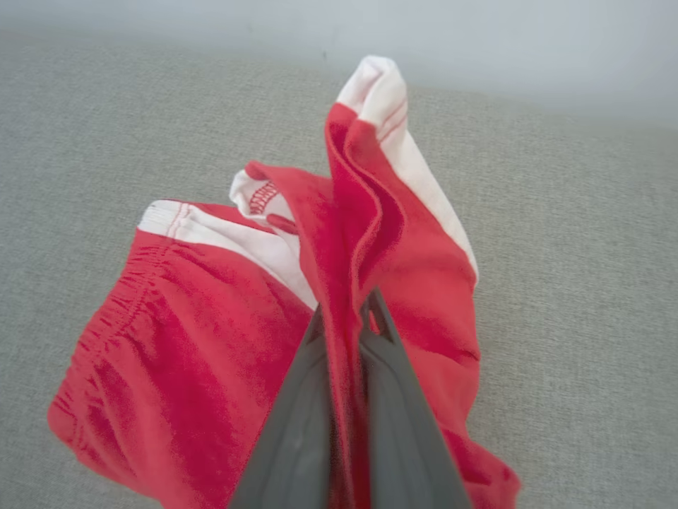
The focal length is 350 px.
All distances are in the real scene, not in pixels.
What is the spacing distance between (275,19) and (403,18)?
15.1cm

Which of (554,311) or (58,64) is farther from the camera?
(58,64)

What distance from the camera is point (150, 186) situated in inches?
9.78

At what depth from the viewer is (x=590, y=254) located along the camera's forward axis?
219 millimetres

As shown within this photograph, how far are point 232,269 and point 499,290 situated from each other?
157 mm

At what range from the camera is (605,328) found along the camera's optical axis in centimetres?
19.8

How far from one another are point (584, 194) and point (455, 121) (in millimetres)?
110

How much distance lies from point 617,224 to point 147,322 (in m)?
0.295

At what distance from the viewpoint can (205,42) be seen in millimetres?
478

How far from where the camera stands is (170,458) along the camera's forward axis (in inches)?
5.66

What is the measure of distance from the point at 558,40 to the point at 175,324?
1.489 feet

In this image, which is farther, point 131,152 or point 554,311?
point 131,152

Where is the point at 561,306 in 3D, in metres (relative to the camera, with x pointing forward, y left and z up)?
(0.204, -0.139, -0.032)

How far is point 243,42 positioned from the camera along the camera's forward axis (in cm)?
46.6

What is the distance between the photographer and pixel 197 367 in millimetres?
157

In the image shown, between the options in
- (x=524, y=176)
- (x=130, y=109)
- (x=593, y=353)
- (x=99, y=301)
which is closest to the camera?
(x=593, y=353)

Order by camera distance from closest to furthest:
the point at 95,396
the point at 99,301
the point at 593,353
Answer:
the point at 95,396 → the point at 593,353 → the point at 99,301

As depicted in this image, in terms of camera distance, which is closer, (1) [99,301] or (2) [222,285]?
(2) [222,285]

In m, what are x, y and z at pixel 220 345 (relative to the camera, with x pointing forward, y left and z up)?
(0.159, 0.053, -0.041)

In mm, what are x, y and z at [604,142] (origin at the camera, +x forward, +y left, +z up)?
(268, -213, 90)

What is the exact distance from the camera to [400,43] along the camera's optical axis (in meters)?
0.417

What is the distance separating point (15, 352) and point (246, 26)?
1.370 ft

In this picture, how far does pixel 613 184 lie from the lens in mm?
247
